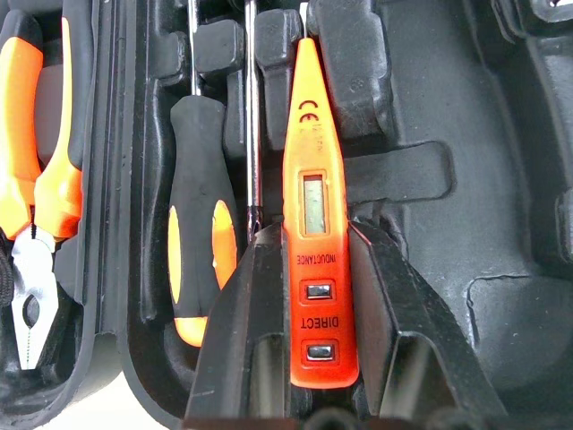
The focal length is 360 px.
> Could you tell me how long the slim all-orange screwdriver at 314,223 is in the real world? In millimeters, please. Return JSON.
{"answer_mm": 95}
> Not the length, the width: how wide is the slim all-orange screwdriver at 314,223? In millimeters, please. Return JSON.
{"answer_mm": 16}
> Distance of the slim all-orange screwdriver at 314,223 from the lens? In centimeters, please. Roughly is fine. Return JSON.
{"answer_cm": 9}
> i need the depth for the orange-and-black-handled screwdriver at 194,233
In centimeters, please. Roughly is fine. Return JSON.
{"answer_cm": 10}
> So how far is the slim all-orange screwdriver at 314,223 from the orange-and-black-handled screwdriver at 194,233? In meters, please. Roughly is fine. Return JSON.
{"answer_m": 0.03}
